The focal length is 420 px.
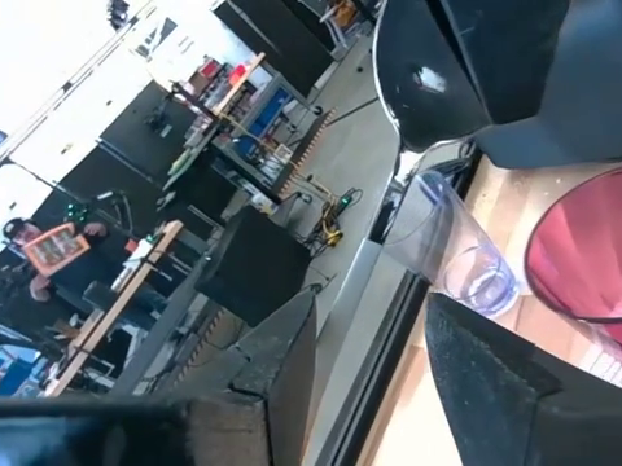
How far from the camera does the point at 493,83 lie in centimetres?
9.6

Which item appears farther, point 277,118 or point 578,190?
point 277,118

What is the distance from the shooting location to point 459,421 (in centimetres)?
8.3

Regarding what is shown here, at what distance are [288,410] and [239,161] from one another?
3774mm

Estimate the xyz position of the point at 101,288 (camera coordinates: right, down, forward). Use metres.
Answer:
(-1.266, 0.334, 2.604)

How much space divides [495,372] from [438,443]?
1.179ft

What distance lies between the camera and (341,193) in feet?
10.492

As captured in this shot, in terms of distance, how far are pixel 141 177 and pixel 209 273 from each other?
1.286 meters

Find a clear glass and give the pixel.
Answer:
(460,259)

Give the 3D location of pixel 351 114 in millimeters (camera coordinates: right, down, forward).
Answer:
(417, -1198, 4233)

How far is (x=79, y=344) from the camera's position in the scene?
100.55 inches

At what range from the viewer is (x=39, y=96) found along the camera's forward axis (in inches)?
147.61

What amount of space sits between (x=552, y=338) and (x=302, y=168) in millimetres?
3884

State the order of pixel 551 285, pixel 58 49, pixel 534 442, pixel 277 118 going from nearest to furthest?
1. pixel 534 442
2. pixel 551 285
3. pixel 58 49
4. pixel 277 118

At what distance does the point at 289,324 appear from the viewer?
85 millimetres

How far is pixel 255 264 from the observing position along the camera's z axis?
2544mm

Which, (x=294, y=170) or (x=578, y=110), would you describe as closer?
(x=578, y=110)

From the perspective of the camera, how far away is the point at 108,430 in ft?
0.120
